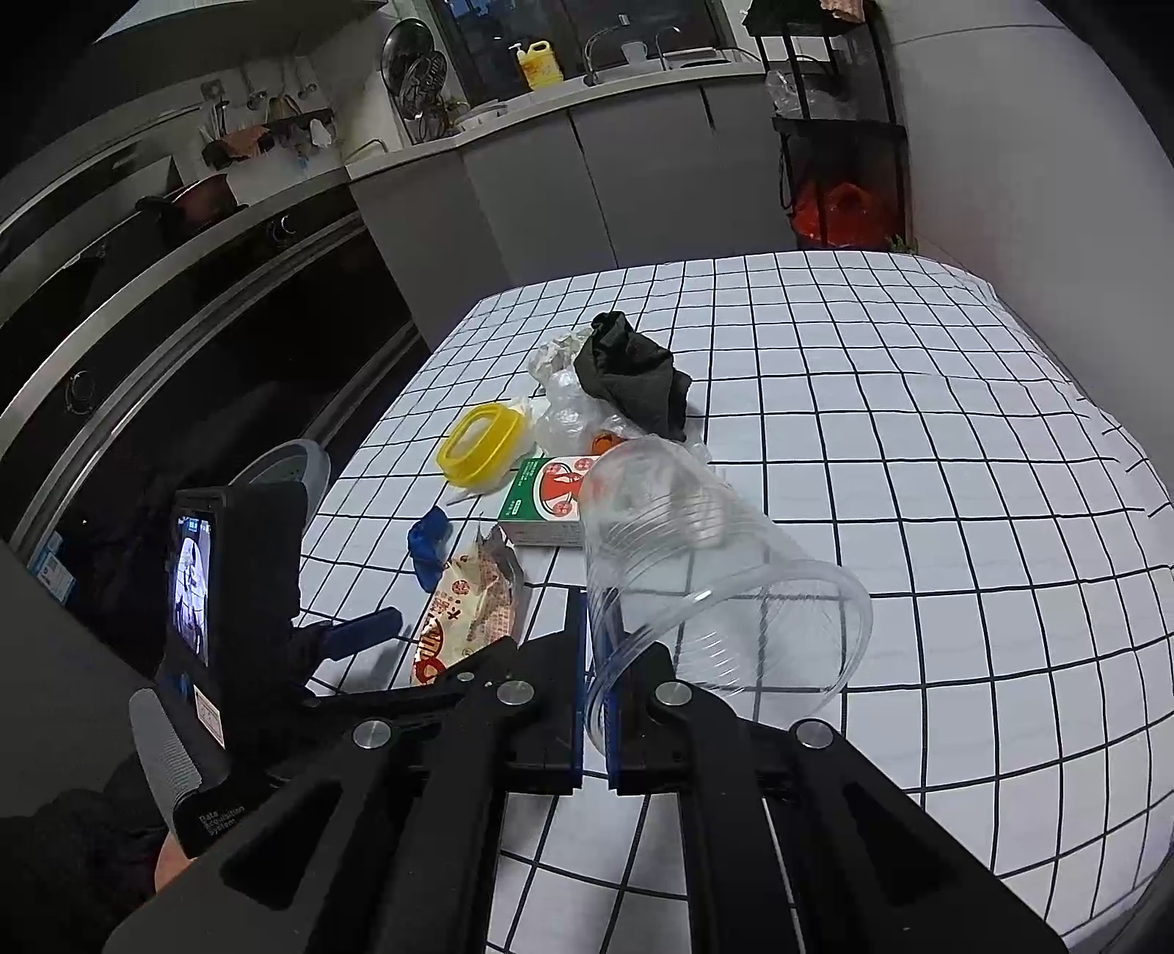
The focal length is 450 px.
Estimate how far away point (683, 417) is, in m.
0.29
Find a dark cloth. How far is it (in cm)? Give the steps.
Location: (621, 365)
Edges: (587, 341), (686, 404)
Span in the image = √((686 − 587)² + (404 − 341)²) = 117 px
True span ≈ 7.6 cm
Depth = focal length × true span / span in the image = 450 × 7.6 / 117 = 29.2 cm
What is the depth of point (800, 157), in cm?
79.4
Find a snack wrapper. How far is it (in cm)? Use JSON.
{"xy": [478, 601], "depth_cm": 22.6}
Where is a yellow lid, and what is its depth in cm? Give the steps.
Location: (470, 459)
Edges: (453, 483), (510, 408)
Span in the image = √((510 − 453)² + (483 − 408)²) = 94 px
True span ≈ 6.7 cm
Depth = focal length × true span / span in the image = 450 × 6.7 / 94 = 32.1 cm
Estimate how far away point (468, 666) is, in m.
0.17
